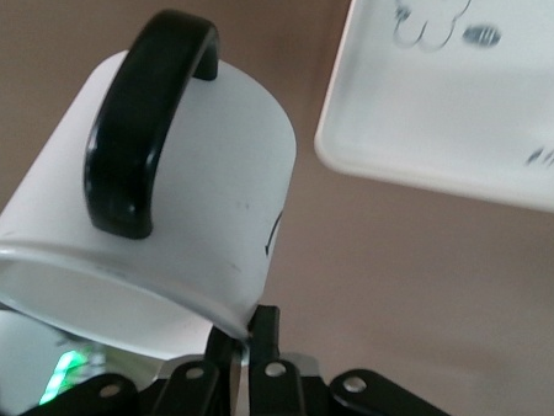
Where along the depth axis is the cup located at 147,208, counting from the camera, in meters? 0.114 meters
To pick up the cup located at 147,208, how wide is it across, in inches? 3.1 inches
